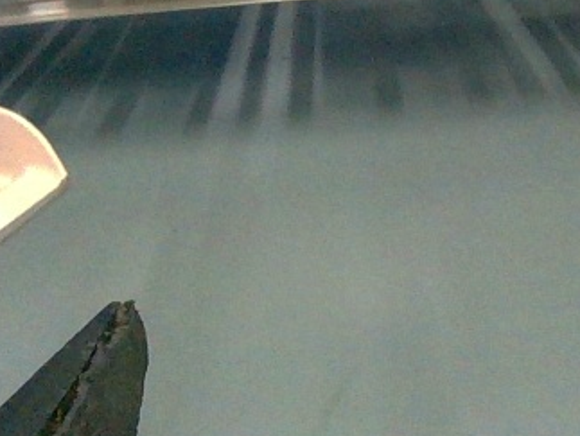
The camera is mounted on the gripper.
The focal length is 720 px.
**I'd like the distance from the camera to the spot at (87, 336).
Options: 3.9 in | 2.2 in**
3.9 in

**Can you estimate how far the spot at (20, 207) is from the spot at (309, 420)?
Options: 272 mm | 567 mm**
567 mm

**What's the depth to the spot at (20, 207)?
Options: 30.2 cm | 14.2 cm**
30.2 cm

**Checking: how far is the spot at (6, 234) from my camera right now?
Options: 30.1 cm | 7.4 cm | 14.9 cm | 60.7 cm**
30.1 cm

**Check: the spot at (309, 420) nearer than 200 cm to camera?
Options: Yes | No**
Yes

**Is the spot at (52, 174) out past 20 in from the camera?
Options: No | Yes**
No

